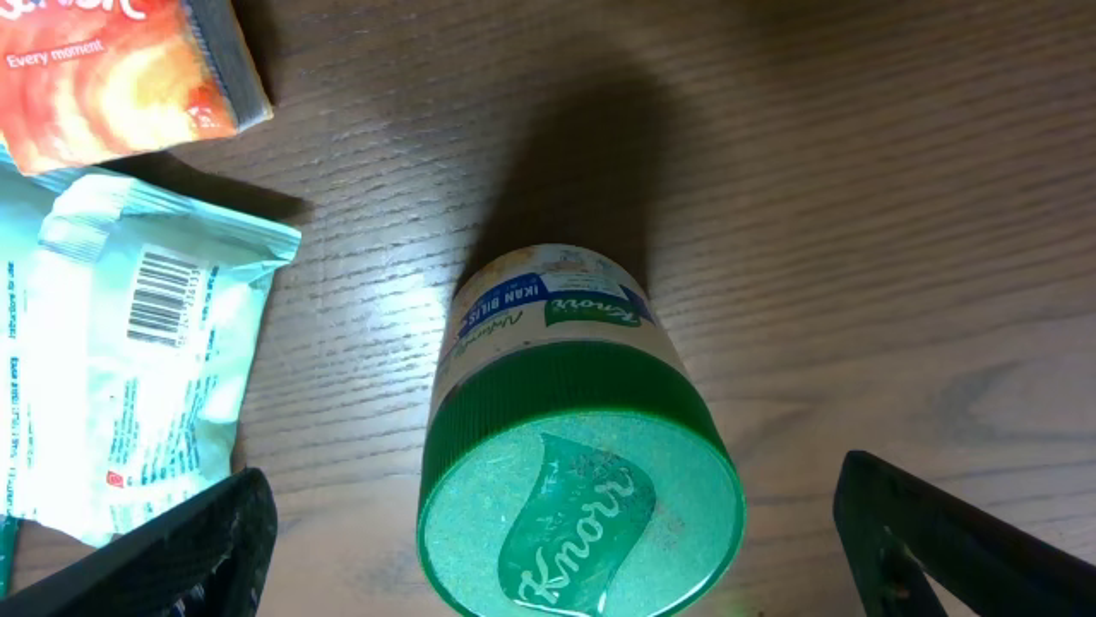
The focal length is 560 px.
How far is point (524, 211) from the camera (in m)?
0.165
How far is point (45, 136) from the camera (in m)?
0.119
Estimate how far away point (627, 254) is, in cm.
17.4
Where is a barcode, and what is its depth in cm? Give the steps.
Pixel: (168, 276)
Opposite edges: (154, 342), (171, 258)
Span in the image = sqrt((171 - 154)^2 + (342 - 258)^2) = 86 px
Actual span: about 2.3 cm
Depth = focal length * actual span / span in the image = 560 * 2.3 / 86 = 15.0 cm
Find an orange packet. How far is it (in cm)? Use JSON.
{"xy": [127, 71], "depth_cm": 11.4}
